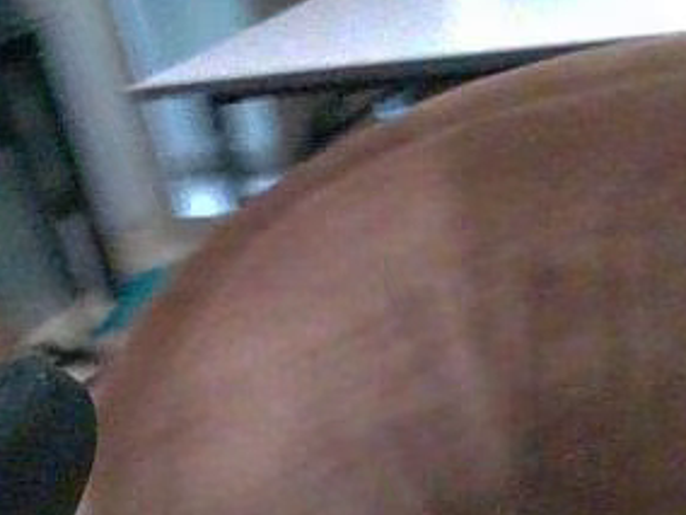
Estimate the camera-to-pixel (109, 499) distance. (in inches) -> 26.3 inches or so.
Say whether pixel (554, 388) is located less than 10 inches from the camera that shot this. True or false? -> false
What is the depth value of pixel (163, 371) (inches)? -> Somewhere near 26.9 inches.
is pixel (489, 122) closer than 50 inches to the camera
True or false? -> true
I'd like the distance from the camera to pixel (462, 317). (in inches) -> 28.5 inches.
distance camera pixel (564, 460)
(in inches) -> I'd estimate 28.3 inches.
